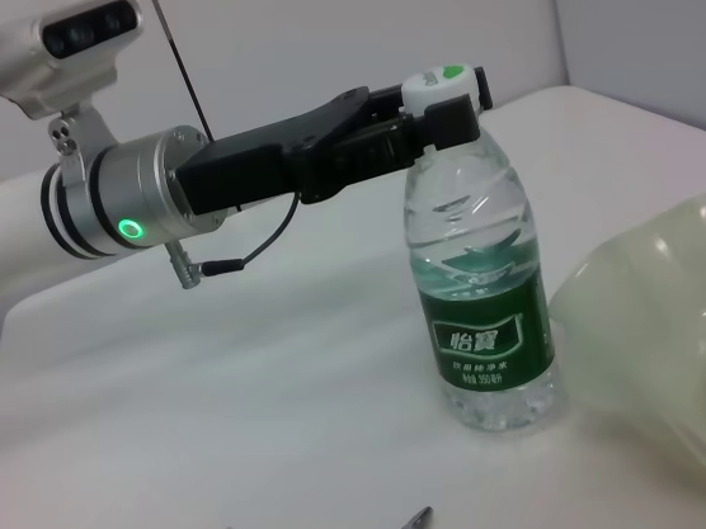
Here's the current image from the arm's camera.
If this photo were flipped top to bottom, which half would the bottle at pixel column 470, row 230 appear in, right or left?
right

Suppose the left side of the image were blacked out. Would the bottle at pixel column 470, row 230 be hidden?
no

